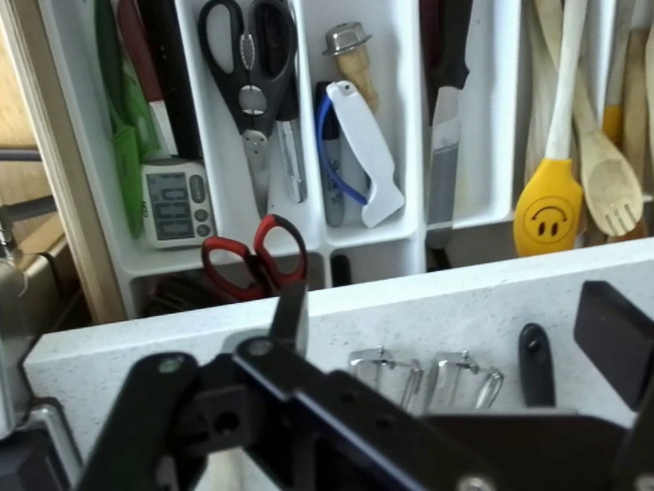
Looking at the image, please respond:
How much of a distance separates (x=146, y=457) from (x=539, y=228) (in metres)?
0.469

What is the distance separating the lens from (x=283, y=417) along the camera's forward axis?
0.099 m

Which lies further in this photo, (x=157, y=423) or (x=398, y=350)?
(x=398, y=350)

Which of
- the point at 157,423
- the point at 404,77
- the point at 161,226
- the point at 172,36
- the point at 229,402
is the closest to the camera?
the point at 157,423

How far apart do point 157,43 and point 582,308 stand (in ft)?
1.310

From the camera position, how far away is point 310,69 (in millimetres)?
445

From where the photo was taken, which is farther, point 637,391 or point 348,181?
point 348,181

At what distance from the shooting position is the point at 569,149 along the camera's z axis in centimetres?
46.7

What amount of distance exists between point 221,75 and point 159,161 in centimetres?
9.6

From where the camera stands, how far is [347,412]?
87mm

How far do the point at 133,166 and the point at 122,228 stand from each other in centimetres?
5.7

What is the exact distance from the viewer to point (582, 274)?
39.7 cm

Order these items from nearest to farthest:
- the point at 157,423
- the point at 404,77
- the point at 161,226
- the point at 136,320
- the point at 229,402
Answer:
1. the point at 157,423
2. the point at 229,402
3. the point at 136,320
4. the point at 404,77
5. the point at 161,226

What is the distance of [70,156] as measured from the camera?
15.77 inches

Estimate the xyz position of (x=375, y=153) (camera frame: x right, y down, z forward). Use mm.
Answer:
(45, -84, 458)

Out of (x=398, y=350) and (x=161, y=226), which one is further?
(x=161, y=226)

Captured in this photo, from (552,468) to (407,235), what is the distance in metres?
0.411

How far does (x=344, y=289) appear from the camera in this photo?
0.404 m

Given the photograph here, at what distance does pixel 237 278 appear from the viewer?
0.483 meters

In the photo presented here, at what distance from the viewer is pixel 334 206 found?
49.7 cm

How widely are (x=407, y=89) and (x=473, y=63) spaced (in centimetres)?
8.1

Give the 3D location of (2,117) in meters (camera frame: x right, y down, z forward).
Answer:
(-0.747, -0.294, 1.183)

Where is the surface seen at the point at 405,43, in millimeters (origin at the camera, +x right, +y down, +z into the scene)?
(69, -178, 439)
